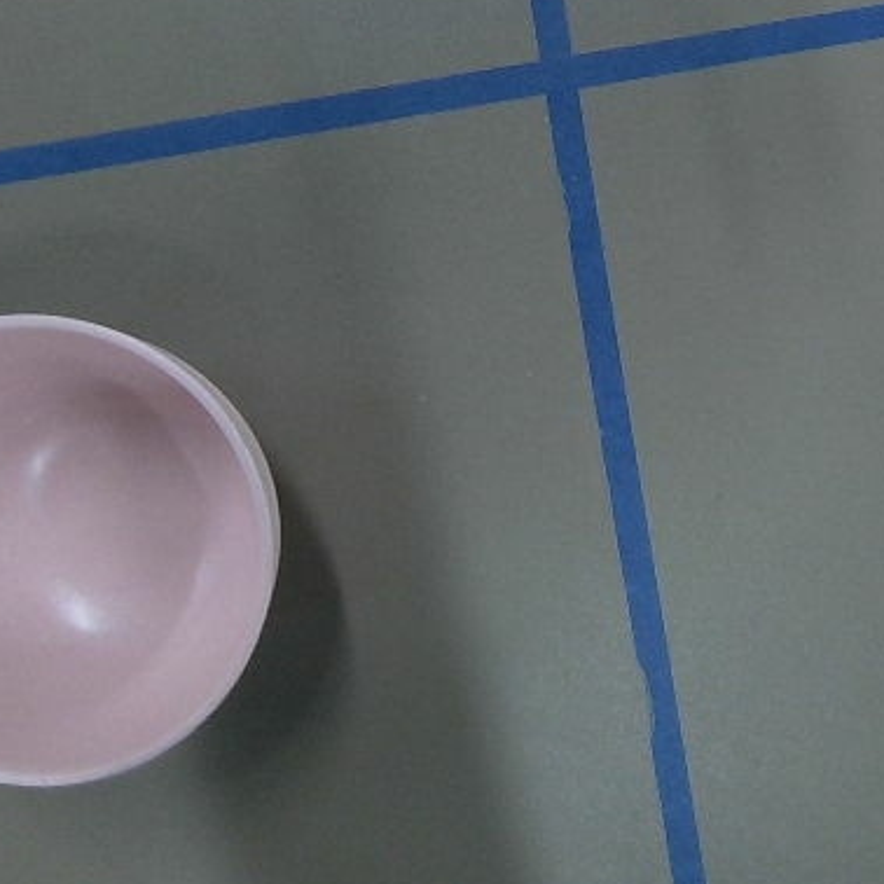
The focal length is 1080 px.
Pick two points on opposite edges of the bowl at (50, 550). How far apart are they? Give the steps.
True span ≈ 12.1 cm
Opposite edges: (65, 319), (65, 784)
Span in pixels = 784 − 319 = 465 px
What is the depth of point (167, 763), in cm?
33.8
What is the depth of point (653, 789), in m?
0.339
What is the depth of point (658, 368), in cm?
33.3
